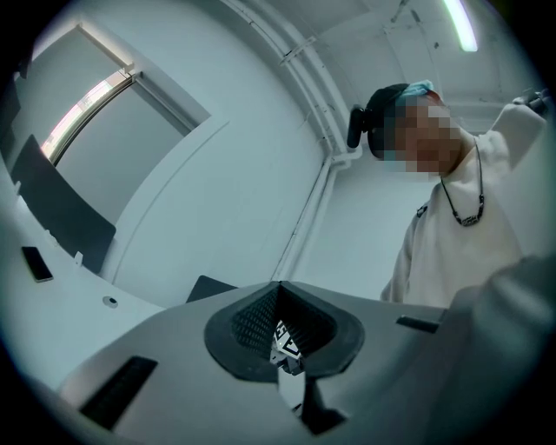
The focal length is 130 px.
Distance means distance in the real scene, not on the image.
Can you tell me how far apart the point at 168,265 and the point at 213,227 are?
12.85 inches

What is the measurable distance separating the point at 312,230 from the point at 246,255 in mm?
759

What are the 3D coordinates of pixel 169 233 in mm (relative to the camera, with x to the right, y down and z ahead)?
(-558, 75, 562)

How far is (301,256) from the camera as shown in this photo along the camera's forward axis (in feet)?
4.035

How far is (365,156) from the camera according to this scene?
1.731 meters

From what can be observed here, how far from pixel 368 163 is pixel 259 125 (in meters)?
1.621

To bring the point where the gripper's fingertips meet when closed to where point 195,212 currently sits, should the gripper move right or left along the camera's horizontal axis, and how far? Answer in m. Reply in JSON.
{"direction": "left", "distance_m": 0.467}

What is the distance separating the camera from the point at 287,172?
117.3cm

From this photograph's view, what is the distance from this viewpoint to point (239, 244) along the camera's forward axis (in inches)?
33.92

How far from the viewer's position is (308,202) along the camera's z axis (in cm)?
138.5

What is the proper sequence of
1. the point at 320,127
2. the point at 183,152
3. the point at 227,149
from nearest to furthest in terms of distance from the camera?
the point at 183,152 < the point at 227,149 < the point at 320,127

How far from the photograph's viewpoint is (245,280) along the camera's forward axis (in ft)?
2.947

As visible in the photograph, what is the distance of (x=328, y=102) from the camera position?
3.841 feet

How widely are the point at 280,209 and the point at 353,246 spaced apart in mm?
762

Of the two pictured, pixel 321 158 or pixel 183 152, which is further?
pixel 321 158

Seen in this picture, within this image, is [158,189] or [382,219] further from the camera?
[382,219]

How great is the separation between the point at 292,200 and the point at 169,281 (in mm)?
1120

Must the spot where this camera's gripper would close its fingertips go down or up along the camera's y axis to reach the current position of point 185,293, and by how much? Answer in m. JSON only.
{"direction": "down", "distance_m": 0.375}

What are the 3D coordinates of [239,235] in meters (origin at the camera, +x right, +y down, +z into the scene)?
(-0.261, 0.109, 0.859)

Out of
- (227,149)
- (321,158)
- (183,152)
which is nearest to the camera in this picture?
(183,152)

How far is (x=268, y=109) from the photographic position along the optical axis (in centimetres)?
97.7

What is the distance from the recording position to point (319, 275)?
3.711 feet

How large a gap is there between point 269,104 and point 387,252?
5.488 ft

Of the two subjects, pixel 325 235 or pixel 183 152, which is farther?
pixel 325 235

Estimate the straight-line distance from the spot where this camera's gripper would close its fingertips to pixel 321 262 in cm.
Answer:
121.8

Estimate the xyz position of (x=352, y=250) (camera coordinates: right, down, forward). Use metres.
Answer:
(0.684, 0.294, 1.100)

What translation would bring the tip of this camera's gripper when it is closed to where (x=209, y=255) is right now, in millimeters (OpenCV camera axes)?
(-416, 169, 608)
